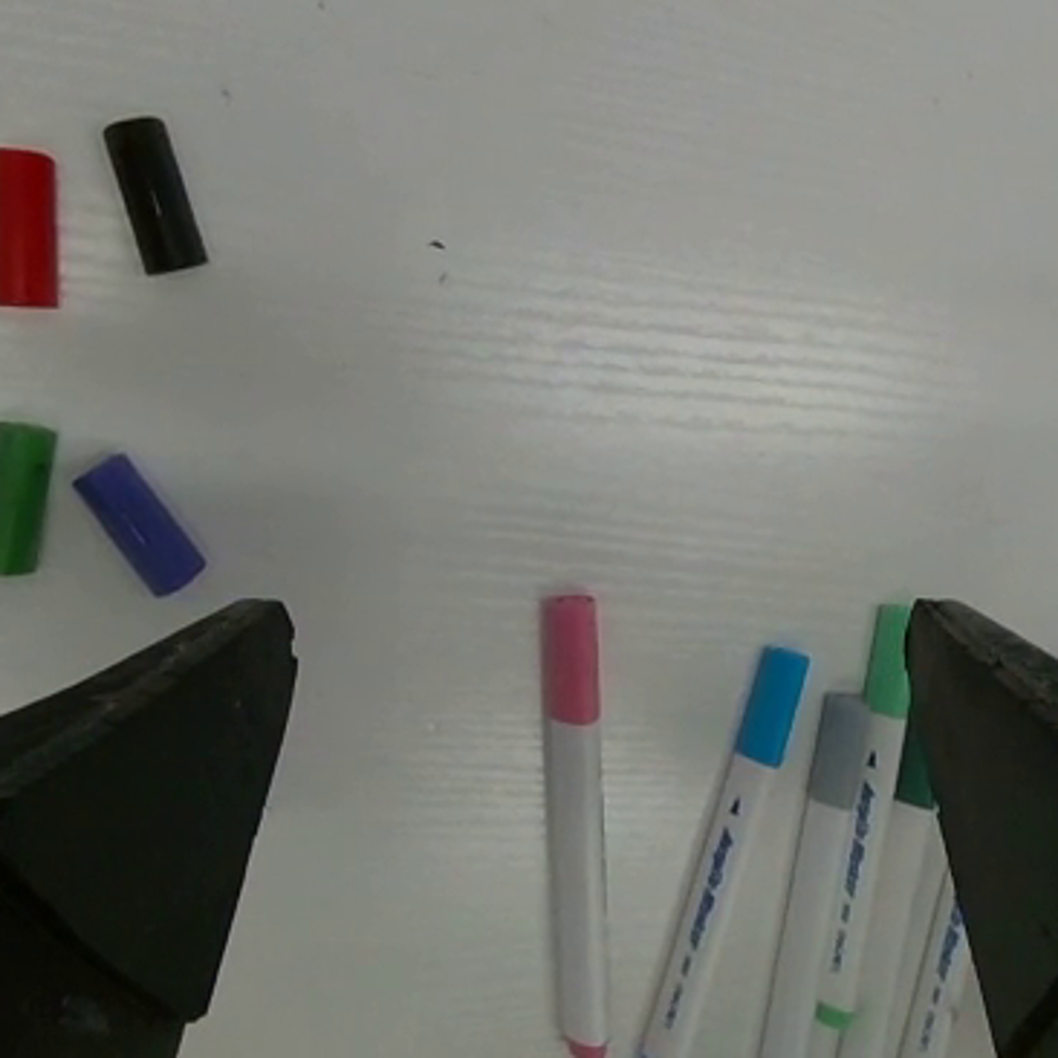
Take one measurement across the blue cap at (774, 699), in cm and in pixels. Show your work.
True size: about 3.2 cm
Opposite edges: (757, 762), (788, 648)
Apparent size = sqrt((788 - 757)^2 + (762 - 648)^2) = 118 px
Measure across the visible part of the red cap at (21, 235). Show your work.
True size: about 2.9 cm
Opposite edges: (21, 151), (21, 304)
Apparent size = 304 - 151 = 153 px
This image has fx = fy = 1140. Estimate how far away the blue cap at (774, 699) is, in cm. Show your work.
Distance = focal length * true size / apparent size = 1140 * 3.2 / 118 = 30.9 cm
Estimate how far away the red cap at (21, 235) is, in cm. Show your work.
Distance = focal length * true size / apparent size = 1140 * 2.9 / 153 = 21.6 cm
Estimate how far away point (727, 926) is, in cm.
30.7
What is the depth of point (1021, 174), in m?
0.32
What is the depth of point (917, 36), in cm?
30.0
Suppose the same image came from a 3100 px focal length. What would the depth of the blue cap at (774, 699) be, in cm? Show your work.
Distance = focal length * true size / apparent size = 3100 * 3.2 / 118 = 84.1 cm
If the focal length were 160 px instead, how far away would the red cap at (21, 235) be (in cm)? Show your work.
Distance = focal length * true size / apparent size = 160 * 2.9 / 153 = 3.0 cm
